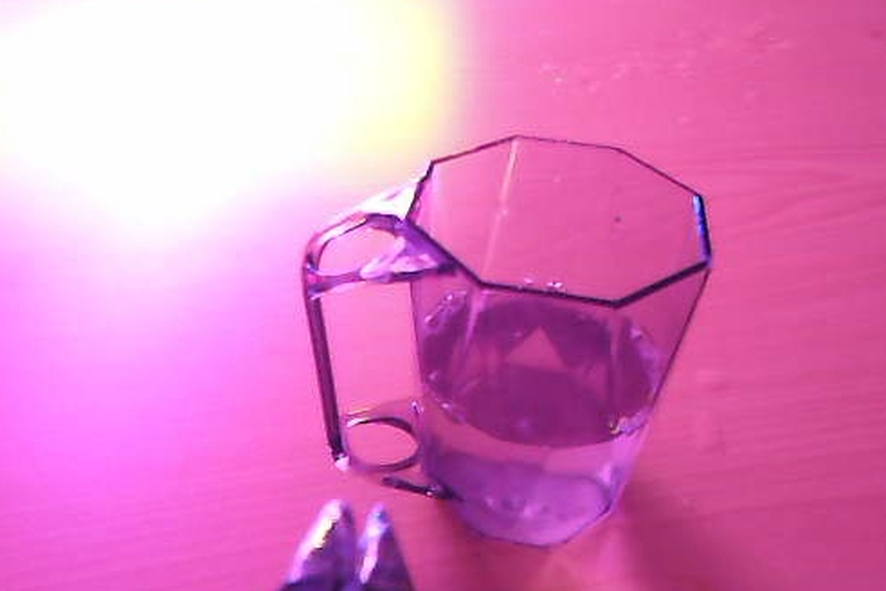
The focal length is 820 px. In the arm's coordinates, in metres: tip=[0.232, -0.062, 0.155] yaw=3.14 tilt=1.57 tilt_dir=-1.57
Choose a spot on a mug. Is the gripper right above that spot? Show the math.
Mug: pixel (560, 319)
Where the gripper would land: below the picture
Offset right in the picture ≈ 0.037 m
Offset up in the picture ≈ 0.087 m
Picture right, in the arm's axes = (cos(yaw), sin(yaw)) = (cos(3.14), sin(3.14)) = (-1.000, 0.002)
Picture up, in the arm's axes = (-sin(yaw), cos(yaw)) = (-0.002, -1.000)
Move = offset right × picture right + offset up × picture up = 0.037 × (-1.000, 0.002) + 0.087 × (-0.002, -1.000) = (-0.037, -0.087) m
Target = tip + move = (0.232, -0.062) + (-0.037, -0.087) = (0.195, -0.149) m
Distance to move = √((-0.037)² + (-0.087)²) = 0.095 m
Lined up (within 0.02 m)? 0.095 ≥ 0.02, so no
